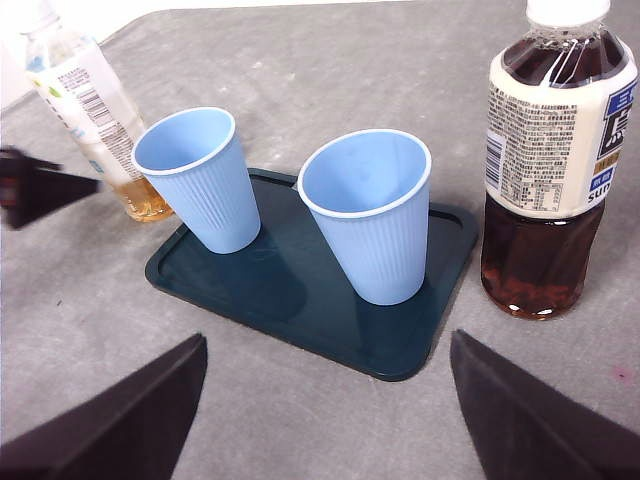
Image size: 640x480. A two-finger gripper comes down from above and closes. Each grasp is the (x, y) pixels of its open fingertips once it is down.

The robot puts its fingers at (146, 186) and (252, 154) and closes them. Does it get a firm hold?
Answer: Yes

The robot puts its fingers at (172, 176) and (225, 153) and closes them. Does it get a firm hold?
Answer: No

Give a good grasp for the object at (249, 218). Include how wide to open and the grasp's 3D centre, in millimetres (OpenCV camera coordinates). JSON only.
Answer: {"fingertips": [[147, 193], [249, 143]], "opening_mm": 90, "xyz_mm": [-104, -58, 366]}

